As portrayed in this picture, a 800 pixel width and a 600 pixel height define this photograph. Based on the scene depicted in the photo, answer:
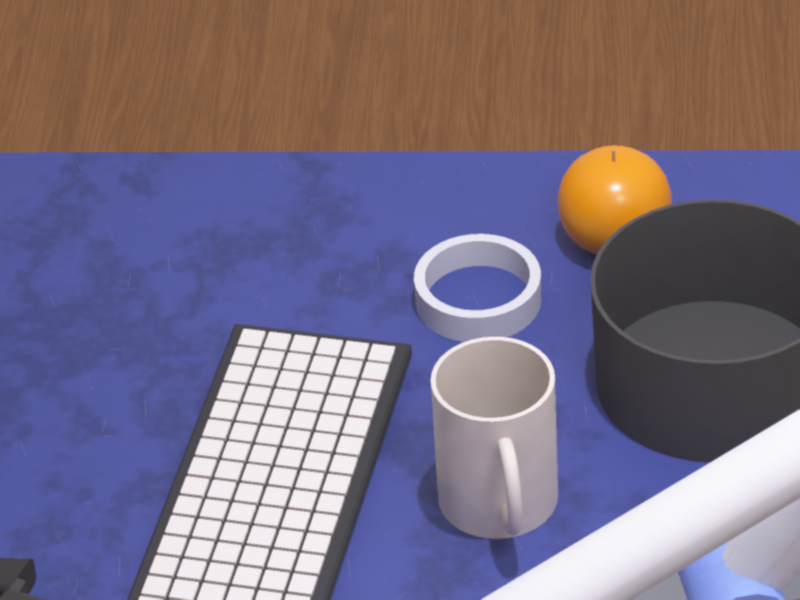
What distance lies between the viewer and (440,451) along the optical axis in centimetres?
231.3

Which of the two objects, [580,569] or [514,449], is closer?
[580,569]

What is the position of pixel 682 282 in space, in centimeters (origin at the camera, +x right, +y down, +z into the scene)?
(20.2, -1.3, 248.2)

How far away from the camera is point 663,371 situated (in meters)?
2.33

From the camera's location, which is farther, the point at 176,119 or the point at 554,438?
the point at 176,119

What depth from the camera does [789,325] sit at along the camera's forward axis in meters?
2.47

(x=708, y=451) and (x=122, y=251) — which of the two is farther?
(x=122, y=251)

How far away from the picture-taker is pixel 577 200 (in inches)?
98.49

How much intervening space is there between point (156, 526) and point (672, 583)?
0.35 m

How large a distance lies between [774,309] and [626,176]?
0.14 m

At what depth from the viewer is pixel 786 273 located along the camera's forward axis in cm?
245.1

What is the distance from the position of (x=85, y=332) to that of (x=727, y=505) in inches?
29.18

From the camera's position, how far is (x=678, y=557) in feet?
6.20

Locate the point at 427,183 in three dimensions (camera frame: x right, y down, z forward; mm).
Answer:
(21, -88, 2617)

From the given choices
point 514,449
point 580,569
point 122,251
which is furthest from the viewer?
point 122,251

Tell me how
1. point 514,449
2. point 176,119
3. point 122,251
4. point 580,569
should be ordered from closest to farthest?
point 580,569 < point 514,449 < point 122,251 < point 176,119

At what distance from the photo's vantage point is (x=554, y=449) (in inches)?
91.35

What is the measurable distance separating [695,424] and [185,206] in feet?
1.54

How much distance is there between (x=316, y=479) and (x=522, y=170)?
14.68 inches

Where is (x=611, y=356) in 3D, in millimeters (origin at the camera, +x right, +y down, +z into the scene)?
(144, 39, 2367)

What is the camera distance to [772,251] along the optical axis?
244.8 cm

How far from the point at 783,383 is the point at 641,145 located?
1.53 metres

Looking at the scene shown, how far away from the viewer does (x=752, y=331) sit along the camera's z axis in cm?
246.9
